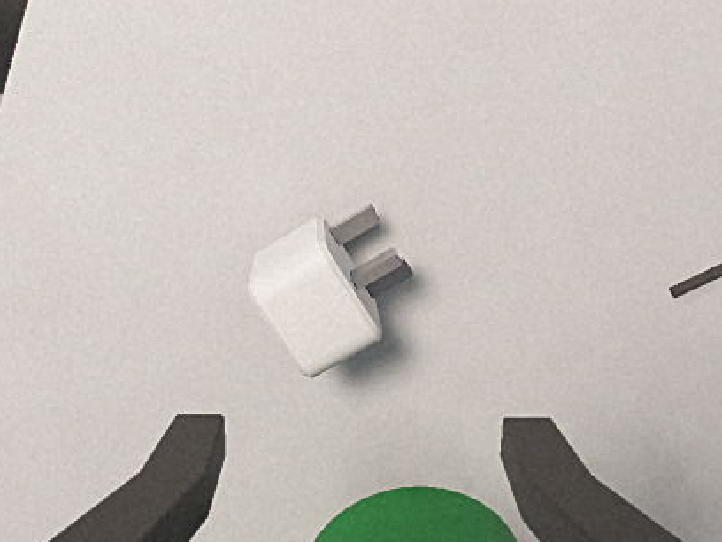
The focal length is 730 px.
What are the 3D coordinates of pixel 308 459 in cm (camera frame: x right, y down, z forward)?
(-2.0, 7.1, 28.4)

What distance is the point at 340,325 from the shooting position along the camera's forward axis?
0.733 ft

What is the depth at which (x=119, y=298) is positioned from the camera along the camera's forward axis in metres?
0.26

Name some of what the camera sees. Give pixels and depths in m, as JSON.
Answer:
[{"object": "charger", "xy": [322, 291], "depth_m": 0.219}]

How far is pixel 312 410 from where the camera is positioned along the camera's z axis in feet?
0.91

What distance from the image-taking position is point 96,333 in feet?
0.86

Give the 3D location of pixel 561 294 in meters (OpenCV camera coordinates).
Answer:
(0.072, 0.008, 0.268)

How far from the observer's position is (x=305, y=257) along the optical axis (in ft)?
0.72

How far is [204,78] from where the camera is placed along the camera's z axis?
23.4cm

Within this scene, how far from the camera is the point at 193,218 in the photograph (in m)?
0.25

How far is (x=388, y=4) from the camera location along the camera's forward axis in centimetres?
23.0
